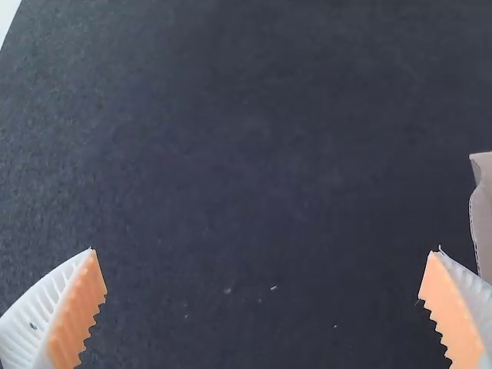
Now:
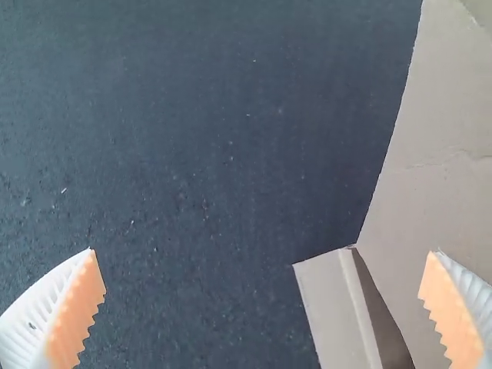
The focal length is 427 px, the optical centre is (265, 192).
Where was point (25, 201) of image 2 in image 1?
[231, 288]
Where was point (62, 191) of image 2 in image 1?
[272, 288]
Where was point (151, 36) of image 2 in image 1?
[364, 155]
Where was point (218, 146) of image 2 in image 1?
[416, 270]
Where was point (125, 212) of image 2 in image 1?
[330, 316]
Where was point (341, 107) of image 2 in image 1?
out of view
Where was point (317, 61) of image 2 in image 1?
out of view
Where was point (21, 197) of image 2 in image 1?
[227, 284]
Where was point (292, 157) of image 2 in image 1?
hidden
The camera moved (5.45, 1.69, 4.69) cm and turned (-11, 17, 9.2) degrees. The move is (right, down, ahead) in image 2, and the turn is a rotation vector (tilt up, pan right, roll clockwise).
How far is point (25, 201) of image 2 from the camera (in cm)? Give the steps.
Match in image 1: (231, 288)
Lens distortion: too large to triangulate
Estimated depth ≈ 23.8 cm
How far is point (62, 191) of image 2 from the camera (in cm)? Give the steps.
Match in image 1: (272, 288)
Lens distortion: too large to triangulate
Estimated depth ≈ 24.5 cm
